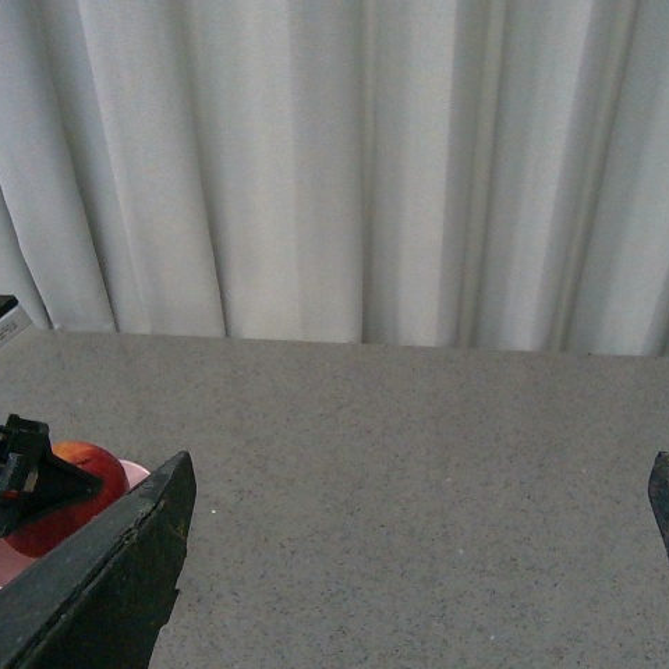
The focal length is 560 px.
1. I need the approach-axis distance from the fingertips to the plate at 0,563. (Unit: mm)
174 mm along the approach axis.
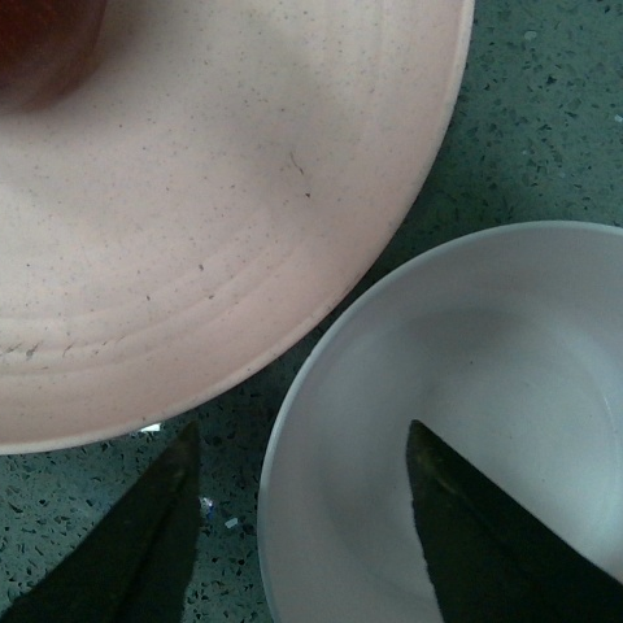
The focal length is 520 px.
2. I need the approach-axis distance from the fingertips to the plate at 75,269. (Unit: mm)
56 mm along the approach axis.
